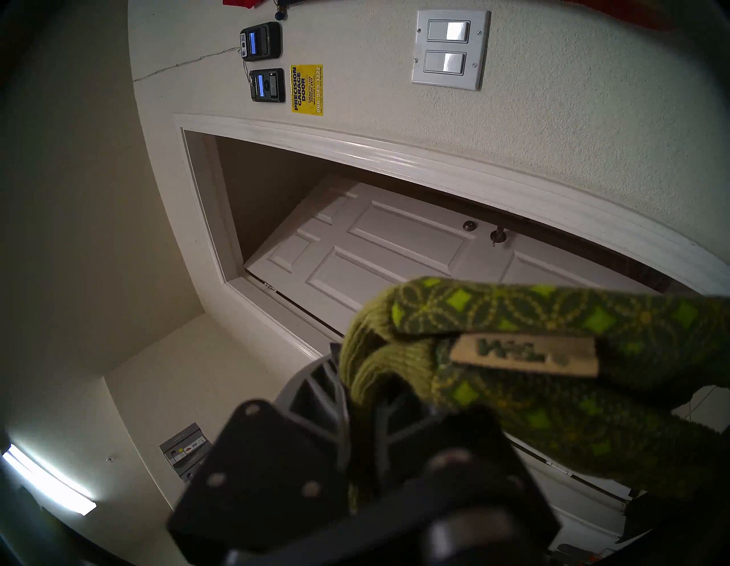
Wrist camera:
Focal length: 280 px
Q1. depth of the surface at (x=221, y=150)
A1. In this image, the depth of the surface at (x=221, y=150) is roughly 46.6 in.

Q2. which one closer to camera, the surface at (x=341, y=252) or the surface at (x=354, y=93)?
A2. Between the surface at (x=341, y=252) and the surface at (x=354, y=93), the one more in the foreground is the surface at (x=354, y=93).

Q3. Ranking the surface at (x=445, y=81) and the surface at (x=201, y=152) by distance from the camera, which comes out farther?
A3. Of the surface at (x=445, y=81) and the surface at (x=201, y=152), the one sitting further away is the surface at (x=201, y=152).

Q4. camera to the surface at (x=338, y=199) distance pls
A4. Seen from the camera, the surface at (x=338, y=199) lies at a depth of 63.0 in.

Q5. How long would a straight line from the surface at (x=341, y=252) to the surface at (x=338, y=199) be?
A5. The 3D distance between the surface at (x=341, y=252) and the surface at (x=338, y=199) comes to 15.4 in.

